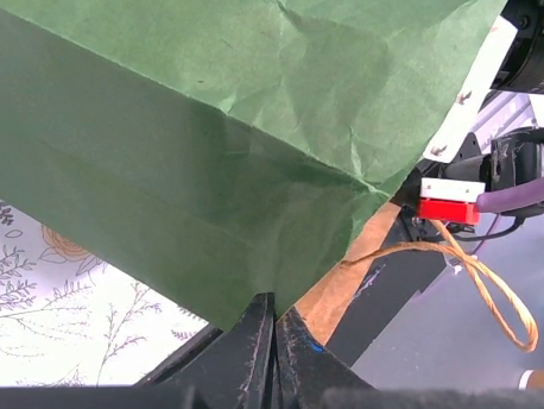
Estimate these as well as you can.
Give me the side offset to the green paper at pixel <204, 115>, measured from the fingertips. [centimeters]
left by 1.7 centimeters

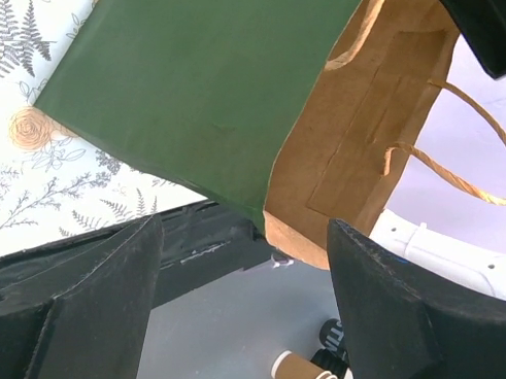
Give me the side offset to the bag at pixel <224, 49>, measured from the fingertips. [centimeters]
left by 1.1 centimeters

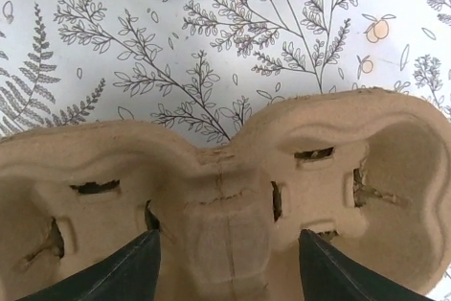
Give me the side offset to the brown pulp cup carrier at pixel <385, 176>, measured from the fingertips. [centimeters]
right by 7.5 centimeters

